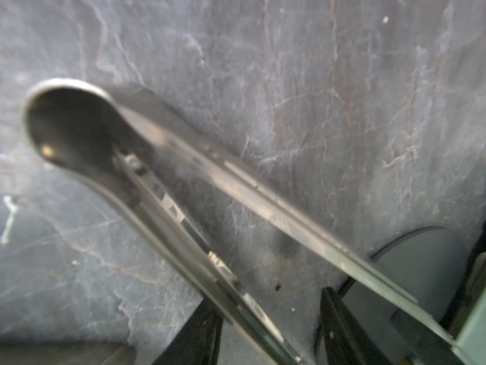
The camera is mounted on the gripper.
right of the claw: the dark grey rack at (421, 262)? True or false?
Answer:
true
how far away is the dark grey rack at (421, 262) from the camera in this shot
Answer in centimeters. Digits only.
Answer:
13.8
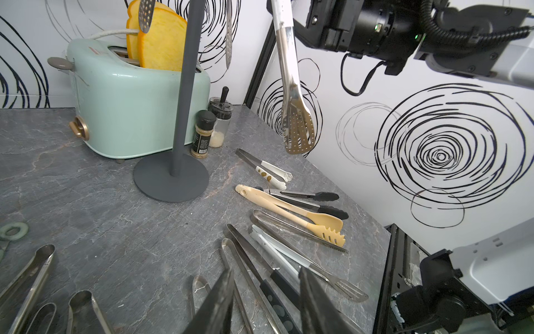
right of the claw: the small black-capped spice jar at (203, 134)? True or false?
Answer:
false
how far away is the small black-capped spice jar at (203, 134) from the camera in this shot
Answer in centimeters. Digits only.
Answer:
42.0
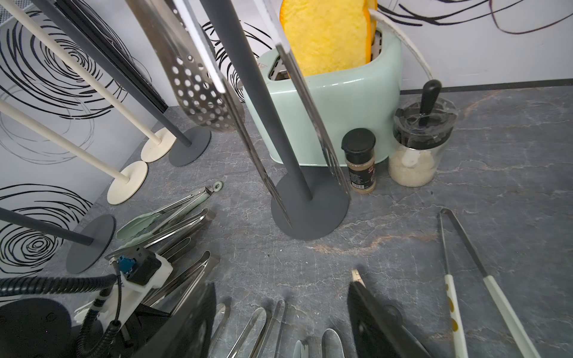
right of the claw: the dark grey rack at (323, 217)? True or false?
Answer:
true
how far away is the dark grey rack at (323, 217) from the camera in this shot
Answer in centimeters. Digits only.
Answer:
33.0
